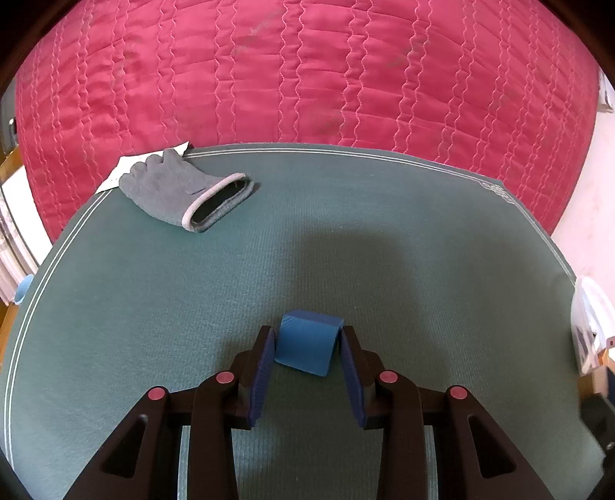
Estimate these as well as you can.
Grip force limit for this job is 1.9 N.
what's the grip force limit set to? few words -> 1.9 N
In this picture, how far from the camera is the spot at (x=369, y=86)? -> 28.7cm
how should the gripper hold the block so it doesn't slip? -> firmly, by opposite sides
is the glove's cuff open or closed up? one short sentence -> The glove's cuff is open.
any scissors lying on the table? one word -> No
